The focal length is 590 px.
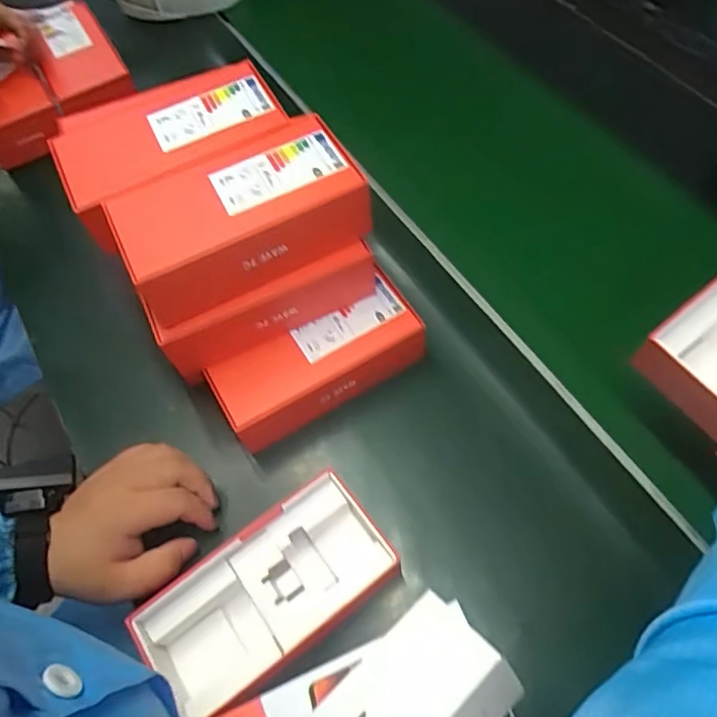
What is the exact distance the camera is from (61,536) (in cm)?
44.0

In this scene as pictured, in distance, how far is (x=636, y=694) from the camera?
0.754 ft

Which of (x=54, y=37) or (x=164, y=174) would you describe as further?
(x=54, y=37)

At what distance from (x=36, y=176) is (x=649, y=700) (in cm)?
77.7

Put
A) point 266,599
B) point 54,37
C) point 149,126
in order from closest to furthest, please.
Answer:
point 266,599 < point 149,126 < point 54,37

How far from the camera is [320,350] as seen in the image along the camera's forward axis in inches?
19.30

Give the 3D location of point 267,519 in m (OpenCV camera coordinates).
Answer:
(-0.068, 0.120, 0.438)

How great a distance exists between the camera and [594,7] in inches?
33.05

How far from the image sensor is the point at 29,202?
2.384ft

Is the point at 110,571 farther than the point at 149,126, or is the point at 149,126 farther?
the point at 149,126

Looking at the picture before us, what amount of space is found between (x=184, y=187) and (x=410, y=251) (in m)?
0.250

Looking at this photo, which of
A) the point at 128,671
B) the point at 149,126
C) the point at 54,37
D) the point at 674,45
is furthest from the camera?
the point at 674,45

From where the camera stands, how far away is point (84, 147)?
47.9 centimetres

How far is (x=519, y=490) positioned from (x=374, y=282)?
0.222 m

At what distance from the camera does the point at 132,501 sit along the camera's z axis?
0.440 meters

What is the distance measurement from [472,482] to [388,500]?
0.250 feet

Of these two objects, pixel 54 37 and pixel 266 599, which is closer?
pixel 266 599

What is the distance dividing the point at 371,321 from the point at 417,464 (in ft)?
0.438

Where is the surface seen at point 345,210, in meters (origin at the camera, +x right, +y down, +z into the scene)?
(-0.010, -0.111, 0.441)

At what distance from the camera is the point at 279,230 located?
1.389 feet

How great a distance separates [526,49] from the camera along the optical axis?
1064 millimetres

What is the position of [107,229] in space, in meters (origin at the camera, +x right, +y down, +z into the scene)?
(-0.190, -0.098, 0.446)

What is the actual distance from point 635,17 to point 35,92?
0.788 metres
